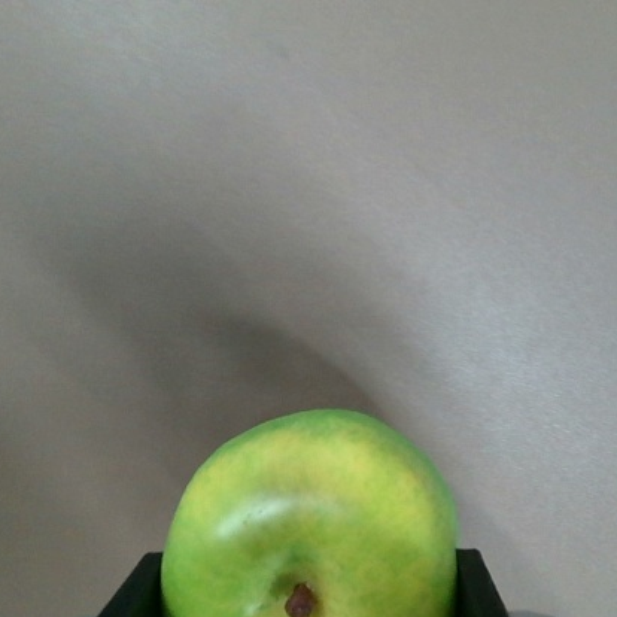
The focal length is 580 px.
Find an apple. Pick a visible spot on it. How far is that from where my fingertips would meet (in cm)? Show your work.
Where the fingertips would meet: at (312, 570), depth ≈ 16.4 cm
Apple: at (309, 558), depth ≈ 12.9 cm
Ahead = object depth - fingertip depth = 12.9 - 16.4 = -3.5 cm
Right of the fingertips ≈ 0.2 cm
Down from the fingertips ≈ -1.6 cm
Distance = √(ahead² + right² + down²) = √((-3.5)² + 0.2² + (-1.6)²) = 3.9 cm
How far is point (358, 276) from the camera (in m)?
0.224
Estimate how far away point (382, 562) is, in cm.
12.7
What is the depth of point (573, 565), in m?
0.230
